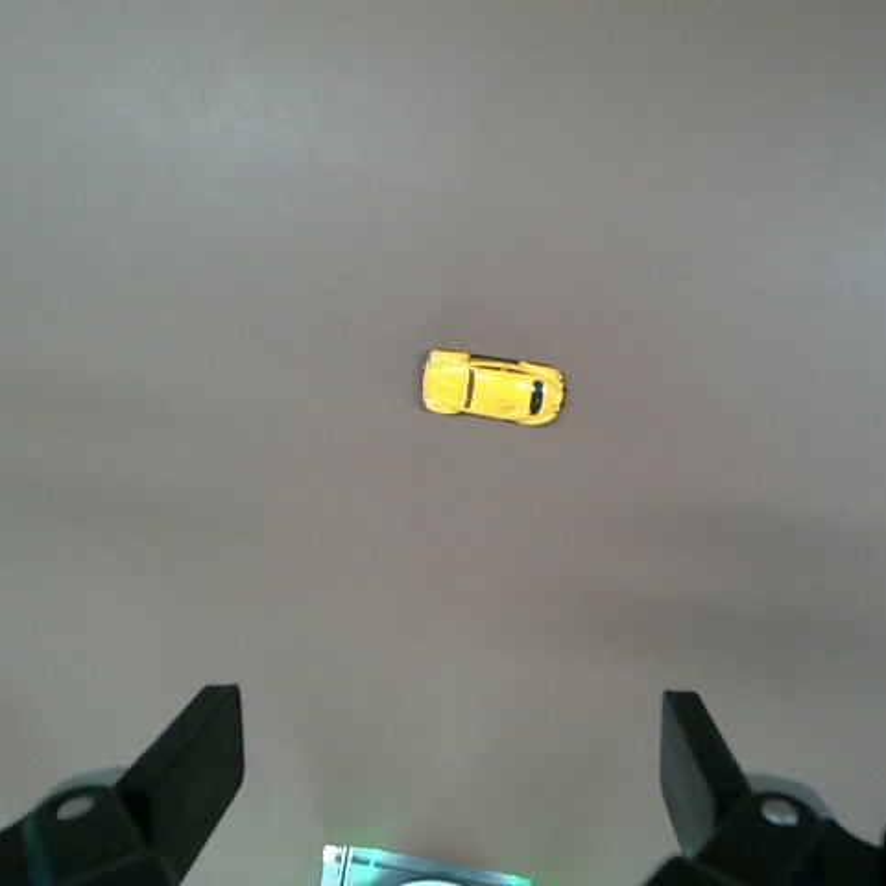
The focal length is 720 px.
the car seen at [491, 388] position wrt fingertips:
right by 0.2 inches; up by 2.3 inches; forward by 14.5 inches
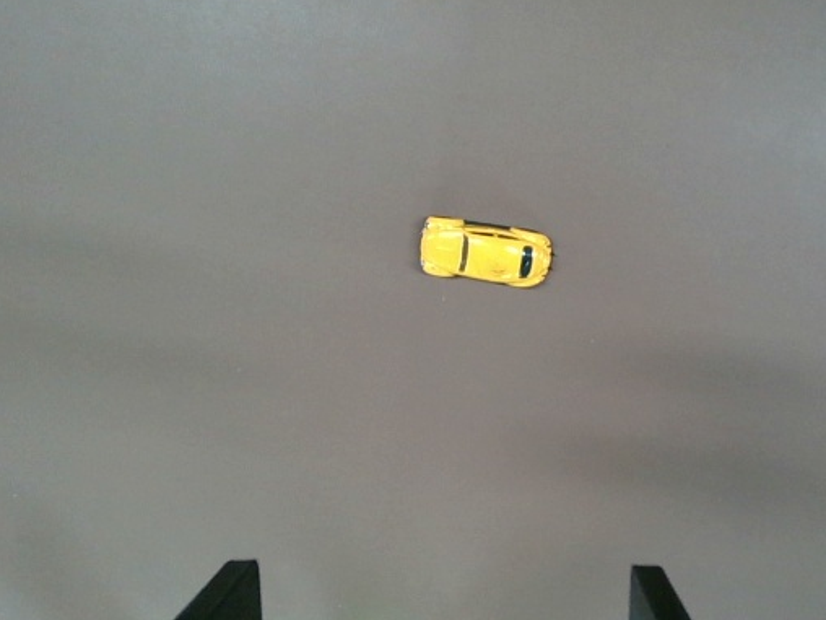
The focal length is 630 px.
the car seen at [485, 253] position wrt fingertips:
right by 0.4 inches; up by 3.8 inches; forward by 13.5 inches
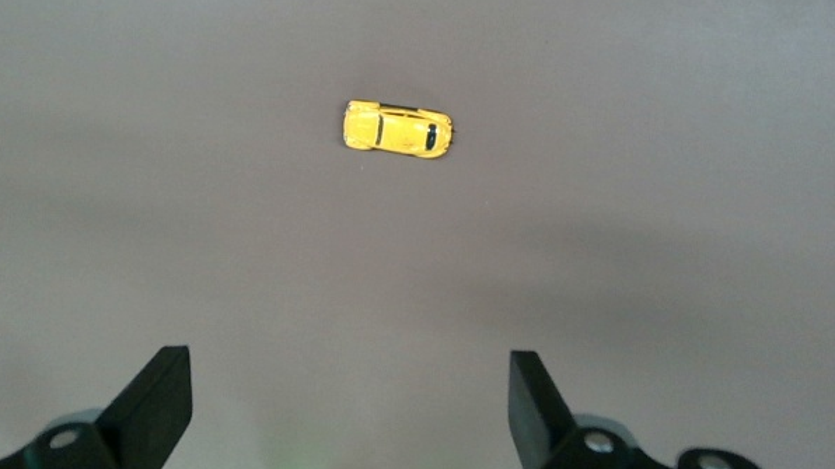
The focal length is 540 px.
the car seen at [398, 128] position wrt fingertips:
right by 0.9 inches; up by 2.1 inches; forward by 14.2 inches
